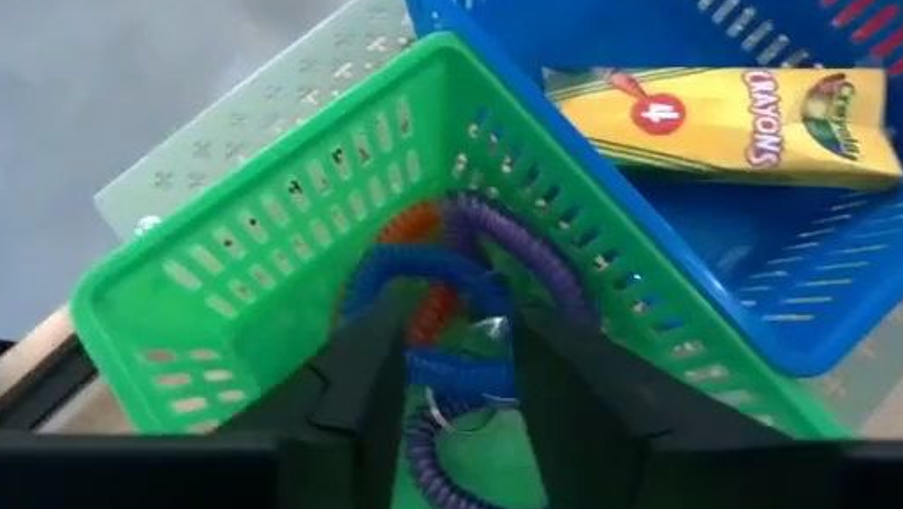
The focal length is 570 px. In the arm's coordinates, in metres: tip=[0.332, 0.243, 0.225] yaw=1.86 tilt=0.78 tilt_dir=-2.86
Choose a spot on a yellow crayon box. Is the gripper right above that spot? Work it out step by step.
Yellow crayon box: pixel (720, 124)
Going straight down, the gripper lands at: (439, 377)
Gap right in the image ~ 0.082 m
Gap up in the image ~ 0.068 m
Image right, in the arm's axes = (cos(yaw), sin(yaw)) = (cos(1.86), sin(1.86)) = (-0.285, 0.958)
Image up, in the arm's axes = (-sin(yaw), cos(yaw)) = (-0.958, -0.285)
Move = gap right * image right + gap up * image up = 0.082 * (-0.285, 0.958) + 0.068 * (-0.958, -0.285) = (-0.089, 0.059) m
Target = tip + move = (0.332, 0.243) + (-0.089, 0.059) = (0.243, 0.302) m
Distance to move = sqrt((-0.089)**2 + 0.059**2) = 0.107 m
Lined up (within 0.02 m)? 0.107 >= 0.02, so no
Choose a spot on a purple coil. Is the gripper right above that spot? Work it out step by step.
Purple coil: pixel (465, 206)
Going straight down, the gripper lands at: (439, 377)
Gap right in the image ~ 0.007 m
Gap up in the image ~ 0.046 m
Image right, in the arm's axes = (cos(yaw), sin(yaw)) = (cos(1.86), sin(1.86)) = (-0.285, 0.958)
Image up, in the arm's axes = (-sin(yaw), cos(yaw)) = (-0.958, -0.285)
Move = gap right * image right + gap up * image up = 0.007 * (-0.285, 0.958) + 0.046 * (-0.958, -0.285) = (-0.046, -0.006) m
Target = tip + move = (0.332, 0.243) + (-0.046, -0.006) = (0.286, 0.237) m
Distance to move = sqrt((-0.046)**2 + (-0.006)**2) = 0.046 m
Lined up (within 0.02 m)? 0.046 >= 0.02, so no
